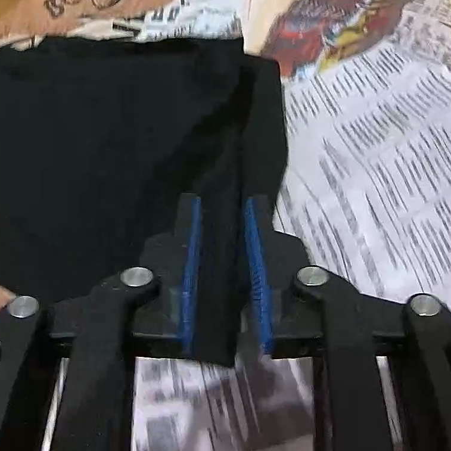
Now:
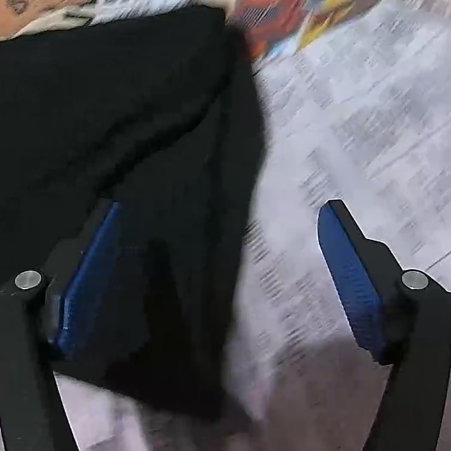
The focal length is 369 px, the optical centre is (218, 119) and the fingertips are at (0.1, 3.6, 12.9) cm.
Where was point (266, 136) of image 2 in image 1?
[290, 143]
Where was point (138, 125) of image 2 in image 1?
[188, 133]
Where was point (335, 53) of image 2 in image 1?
[343, 79]
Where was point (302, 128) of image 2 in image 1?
[316, 139]
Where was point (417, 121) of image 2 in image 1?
[399, 134]
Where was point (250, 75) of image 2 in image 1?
[281, 93]
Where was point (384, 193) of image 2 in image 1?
[372, 198]
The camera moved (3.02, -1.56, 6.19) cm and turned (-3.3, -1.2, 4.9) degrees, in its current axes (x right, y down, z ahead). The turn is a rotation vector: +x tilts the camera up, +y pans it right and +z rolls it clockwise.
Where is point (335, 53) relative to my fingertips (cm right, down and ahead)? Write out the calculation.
In image 1: (343, 79)
Lens distortion: too large to triangulate
Depth ≈ 19.1 cm
Right of the camera ≈ 6.3 cm
Down from the camera ≈ -3.6 cm
Offset = (right, down, depth) − fingertips = (6.3, -3.6, 19.1) − (0.1, 3.6, 12.9) = (6.2, -7.2, 6.2) cm
Between the fingers? no
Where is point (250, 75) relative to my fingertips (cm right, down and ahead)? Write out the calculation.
In image 1: (281, 93)
Lens distortion: small
Corrected for the turn = (281, 93) rotated by (3.3, 1.2, -4.9) degrees = (286, 66)
Disparity in x = 286 − 250 = 36 px
Pixels from centre = 286 − 218 = 68 px
Depth = (focal length × move right − pixels from centre × move ahead) ÷ disparity = (369 × 3.02 − 68 × 6.19) ÷ 36 = (1114.38 − 420.92) ÷ 36 = 693.46 ÷ 36 = 19.3 cm
Right of the camera = (x − centre x) × depth ÷ focal length = (250 − 218) × 19.3 ÷ 369 = 1.7 cm
Down from the camera = (y − centre y) × depth ÷ focal length = (75 − 119) × 19.3 ÷ 369 = -2.3 cm
Offset = (right, down, depth) − fingertips = (1.7, -2.3, 19.3) − (0.1, 3.6, 12.9) = (1.6, -5.9, 6.4) cm
Between the fingers? no
